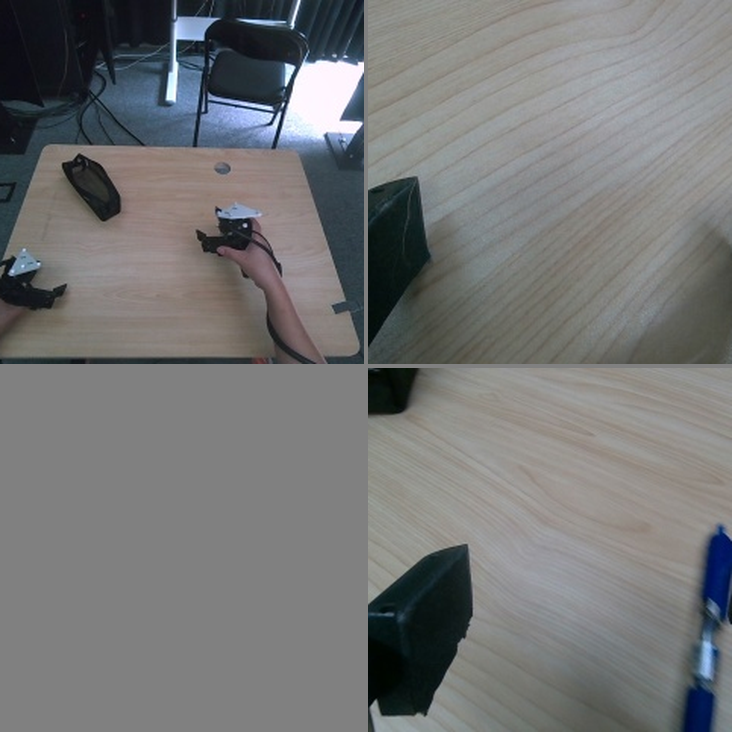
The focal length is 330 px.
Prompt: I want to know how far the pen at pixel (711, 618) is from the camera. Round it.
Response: roughly 15 centimetres

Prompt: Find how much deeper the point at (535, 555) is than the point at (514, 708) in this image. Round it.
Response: roughly 5 centimetres

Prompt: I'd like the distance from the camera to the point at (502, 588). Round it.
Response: roughly 18 centimetres

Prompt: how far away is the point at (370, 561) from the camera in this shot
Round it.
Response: roughly 19 centimetres

